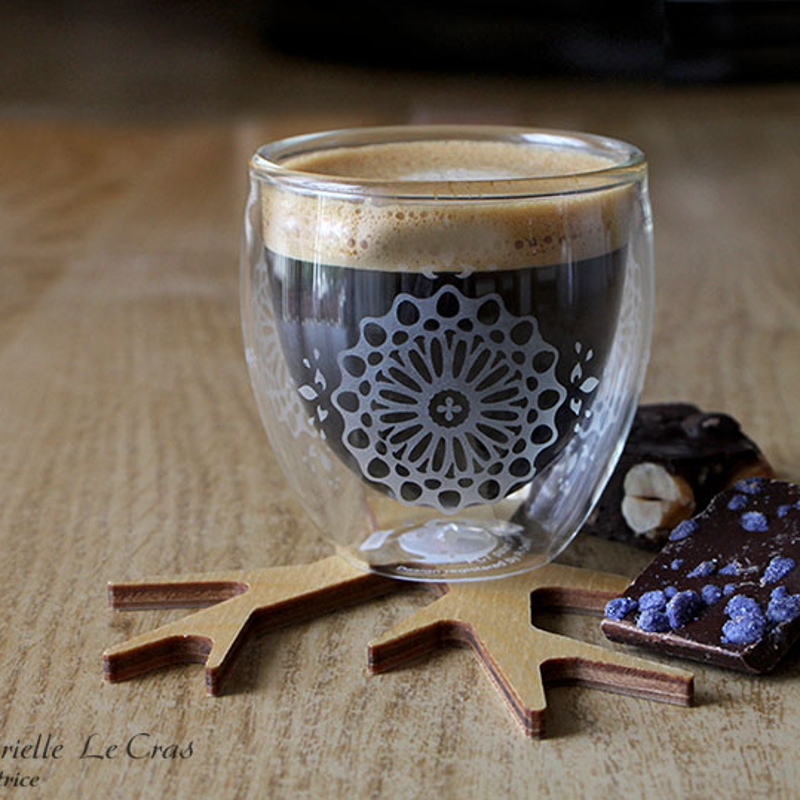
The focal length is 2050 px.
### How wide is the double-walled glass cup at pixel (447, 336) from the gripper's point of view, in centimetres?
About 7.8 cm.

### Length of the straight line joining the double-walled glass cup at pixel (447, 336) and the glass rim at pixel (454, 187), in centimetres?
About 2.9 cm.

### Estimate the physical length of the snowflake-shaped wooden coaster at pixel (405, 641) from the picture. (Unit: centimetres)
About 11.0 cm.

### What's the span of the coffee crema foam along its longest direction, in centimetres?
About 7.0 cm.

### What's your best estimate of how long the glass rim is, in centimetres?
About 7.6 cm.

